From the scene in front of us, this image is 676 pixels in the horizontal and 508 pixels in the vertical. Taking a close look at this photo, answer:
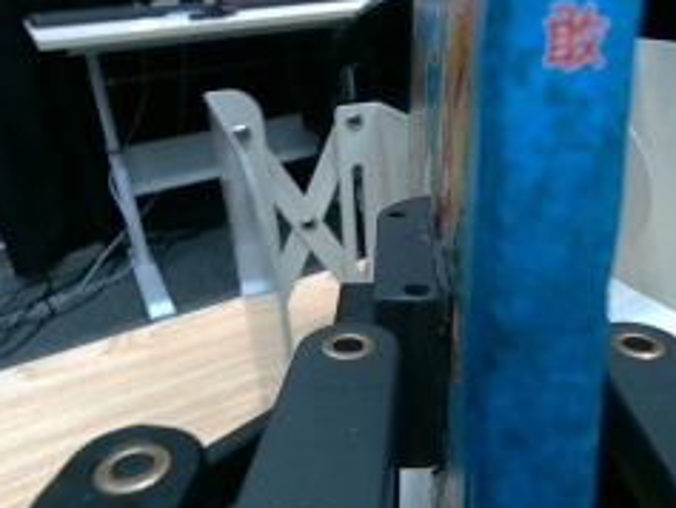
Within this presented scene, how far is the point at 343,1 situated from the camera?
6.303 feet

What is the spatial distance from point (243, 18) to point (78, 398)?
1508mm

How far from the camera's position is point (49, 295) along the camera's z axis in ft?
6.179

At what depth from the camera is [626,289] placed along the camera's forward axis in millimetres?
422

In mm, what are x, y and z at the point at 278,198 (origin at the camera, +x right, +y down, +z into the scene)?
(-30, -29, 331)

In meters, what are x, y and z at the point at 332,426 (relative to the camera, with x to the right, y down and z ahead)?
(0.000, 0.018, 0.064)

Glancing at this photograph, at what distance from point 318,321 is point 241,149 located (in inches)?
6.74

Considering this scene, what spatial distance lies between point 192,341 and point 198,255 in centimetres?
173.2

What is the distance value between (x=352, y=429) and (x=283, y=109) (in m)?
2.362

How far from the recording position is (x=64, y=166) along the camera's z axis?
202.2 centimetres

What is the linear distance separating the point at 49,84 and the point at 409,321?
2.079m

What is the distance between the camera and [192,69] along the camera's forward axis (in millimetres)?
2127

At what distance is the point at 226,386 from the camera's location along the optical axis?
377mm

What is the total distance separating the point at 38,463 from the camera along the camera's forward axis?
337mm

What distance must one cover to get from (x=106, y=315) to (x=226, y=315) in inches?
56.83

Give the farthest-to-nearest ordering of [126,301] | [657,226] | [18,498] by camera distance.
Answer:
[126,301] > [657,226] > [18,498]

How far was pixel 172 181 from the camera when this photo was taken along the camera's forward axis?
2024 mm

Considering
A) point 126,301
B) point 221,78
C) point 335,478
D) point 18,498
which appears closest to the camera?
point 335,478

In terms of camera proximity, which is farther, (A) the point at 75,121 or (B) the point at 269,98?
(B) the point at 269,98

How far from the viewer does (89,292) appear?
1.907 m

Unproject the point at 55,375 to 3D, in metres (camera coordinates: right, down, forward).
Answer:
(-0.174, 0.076, 0.408)

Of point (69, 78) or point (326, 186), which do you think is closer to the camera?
point (326, 186)

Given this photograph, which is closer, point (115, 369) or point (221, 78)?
point (115, 369)
